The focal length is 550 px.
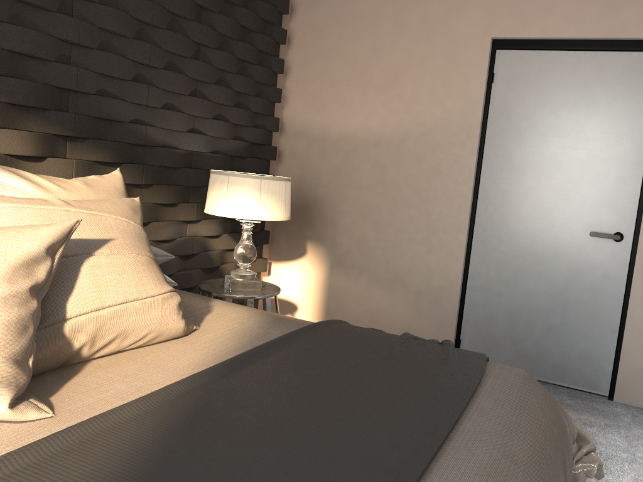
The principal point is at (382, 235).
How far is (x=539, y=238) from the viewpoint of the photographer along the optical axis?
135 inches

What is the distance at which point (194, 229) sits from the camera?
326 cm

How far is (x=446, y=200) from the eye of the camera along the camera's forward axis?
359 cm

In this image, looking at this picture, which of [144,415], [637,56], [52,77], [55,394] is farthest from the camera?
[637,56]

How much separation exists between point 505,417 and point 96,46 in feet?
7.59

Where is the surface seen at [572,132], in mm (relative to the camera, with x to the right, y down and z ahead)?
(1143, -621, 3318)

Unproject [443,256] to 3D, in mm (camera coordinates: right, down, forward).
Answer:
(398, 137, 3624)

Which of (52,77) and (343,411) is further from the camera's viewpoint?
(52,77)

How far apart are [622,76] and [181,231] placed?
8.83 ft

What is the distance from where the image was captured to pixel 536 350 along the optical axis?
11.4ft

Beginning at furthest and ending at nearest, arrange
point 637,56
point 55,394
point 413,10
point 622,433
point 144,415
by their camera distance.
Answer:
point 413,10 > point 637,56 > point 622,433 > point 55,394 > point 144,415

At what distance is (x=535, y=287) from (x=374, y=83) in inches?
67.7

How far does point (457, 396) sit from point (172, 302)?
0.84 m

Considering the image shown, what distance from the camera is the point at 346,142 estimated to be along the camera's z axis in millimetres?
3850

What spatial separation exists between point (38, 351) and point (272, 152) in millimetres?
2723

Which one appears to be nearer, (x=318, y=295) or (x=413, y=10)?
(x=413, y=10)

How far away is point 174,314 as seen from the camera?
1591mm

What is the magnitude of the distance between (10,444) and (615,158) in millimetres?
3136

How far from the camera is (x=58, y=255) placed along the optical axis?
1.28 m

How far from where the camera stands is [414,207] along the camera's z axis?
12.1 feet

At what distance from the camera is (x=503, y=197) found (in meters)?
3.50

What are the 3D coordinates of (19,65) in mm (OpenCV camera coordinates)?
(-1434, -672, 2183)

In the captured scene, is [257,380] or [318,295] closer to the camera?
[257,380]
